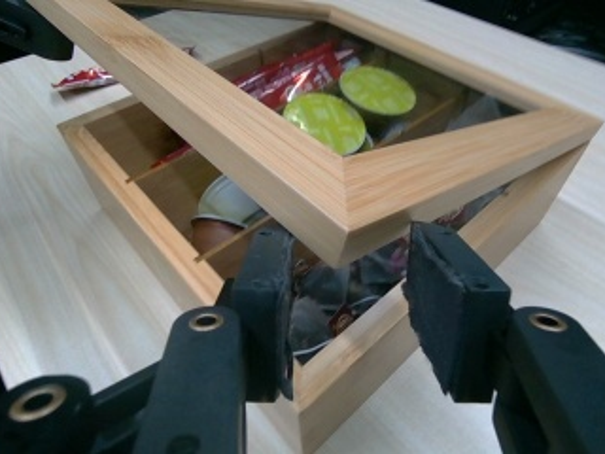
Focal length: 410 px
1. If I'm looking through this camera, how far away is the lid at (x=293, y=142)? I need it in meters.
Looks like 0.121 m.
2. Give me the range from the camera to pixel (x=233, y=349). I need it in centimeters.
It's roughly 6.2 cm from the lens.
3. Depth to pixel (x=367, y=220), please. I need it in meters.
Close to 0.093 m.
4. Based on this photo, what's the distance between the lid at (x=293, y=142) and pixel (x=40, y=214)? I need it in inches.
10.6 in or so.
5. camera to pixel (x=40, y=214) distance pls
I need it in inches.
12.2 in, roughly.
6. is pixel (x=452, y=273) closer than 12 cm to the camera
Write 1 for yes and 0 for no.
1
